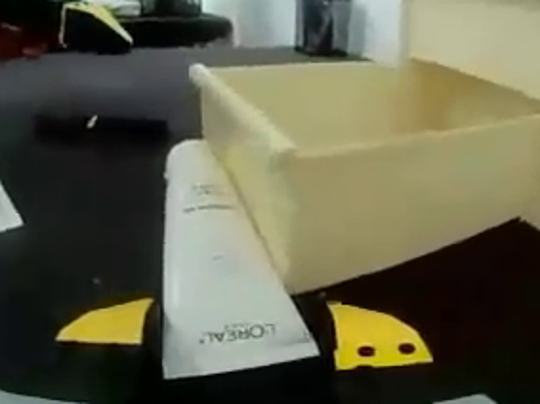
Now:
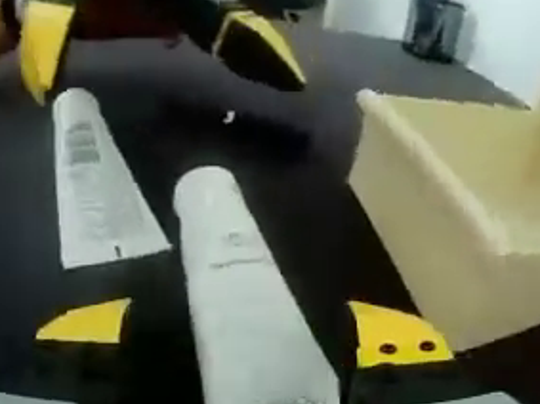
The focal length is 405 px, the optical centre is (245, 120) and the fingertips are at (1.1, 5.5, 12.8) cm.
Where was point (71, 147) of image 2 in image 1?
out of view
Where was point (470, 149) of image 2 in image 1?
[321, 108]
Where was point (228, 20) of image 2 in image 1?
[64, 9]
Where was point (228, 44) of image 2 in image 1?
[69, 31]
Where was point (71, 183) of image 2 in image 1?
out of view
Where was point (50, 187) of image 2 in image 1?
out of view
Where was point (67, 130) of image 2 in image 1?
out of view
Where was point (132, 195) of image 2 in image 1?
out of view
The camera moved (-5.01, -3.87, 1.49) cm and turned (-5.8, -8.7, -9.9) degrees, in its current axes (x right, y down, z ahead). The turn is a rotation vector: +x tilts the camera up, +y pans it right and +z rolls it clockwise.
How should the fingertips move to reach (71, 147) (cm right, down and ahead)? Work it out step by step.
Match in image 1: out of view, so can't triangulate
Depth by eye ~ 18.3 cm
Right of the camera ~ -8.4 cm
Down from the camera ~ 1.3 cm
From the fingertips = (right, down, depth) - fingertips = (-8.4, 1.3, 18.3) - (1.1, 5.5, 12.8) = (-9.5, -4.2, 5.5) cm
Between the fingers? no
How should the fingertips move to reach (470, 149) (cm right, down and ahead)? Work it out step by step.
Match in image 1: (321, 108)
Lens distortion: too large to triangulate
Depth by eye ~ 22.0 cm
Right of the camera ~ 13.8 cm
Down from the camera ~ 1.8 cm
From the fingertips = (right, down, depth) - fingertips = (13.8, 1.8, 22.0) - (1.1, 5.5, 12.8) = (12.7, -3.7, 9.2) cm
Between the fingers? no
